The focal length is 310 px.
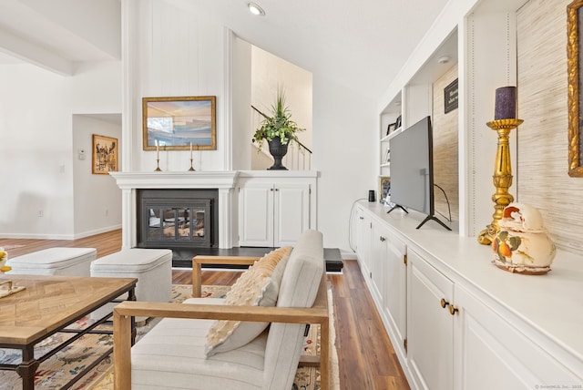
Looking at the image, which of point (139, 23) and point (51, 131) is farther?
point (51, 131)

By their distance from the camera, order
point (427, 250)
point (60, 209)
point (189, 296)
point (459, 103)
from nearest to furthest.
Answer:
1. point (427, 250)
2. point (459, 103)
3. point (189, 296)
4. point (60, 209)

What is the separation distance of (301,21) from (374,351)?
274 centimetres

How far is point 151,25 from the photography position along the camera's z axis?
431 cm

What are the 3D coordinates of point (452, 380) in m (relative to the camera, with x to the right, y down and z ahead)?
(0.55, 0.63, 1.07)

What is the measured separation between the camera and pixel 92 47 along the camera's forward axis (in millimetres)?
4914

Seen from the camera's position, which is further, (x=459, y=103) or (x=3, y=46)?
(x=3, y=46)

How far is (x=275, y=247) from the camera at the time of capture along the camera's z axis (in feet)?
14.0

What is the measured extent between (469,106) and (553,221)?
65 cm

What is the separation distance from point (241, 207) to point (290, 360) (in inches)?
128

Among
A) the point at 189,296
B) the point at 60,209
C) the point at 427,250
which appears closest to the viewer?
the point at 427,250

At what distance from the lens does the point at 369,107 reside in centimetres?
412

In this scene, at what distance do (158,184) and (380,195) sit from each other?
2.88 metres

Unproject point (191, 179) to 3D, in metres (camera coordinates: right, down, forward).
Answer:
(-1.31, -0.21, 4.12)

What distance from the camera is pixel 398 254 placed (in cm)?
182

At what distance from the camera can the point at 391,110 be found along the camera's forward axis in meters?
3.74

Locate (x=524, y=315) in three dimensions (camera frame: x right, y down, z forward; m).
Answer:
(0.51, 0.26, 0.69)

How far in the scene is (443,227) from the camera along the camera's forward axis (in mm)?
1941

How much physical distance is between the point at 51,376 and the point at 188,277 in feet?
6.02

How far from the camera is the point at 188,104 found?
4.33 meters

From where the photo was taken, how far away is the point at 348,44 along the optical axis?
2.81 metres

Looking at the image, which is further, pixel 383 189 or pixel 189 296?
pixel 383 189

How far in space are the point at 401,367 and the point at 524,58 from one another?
1708mm
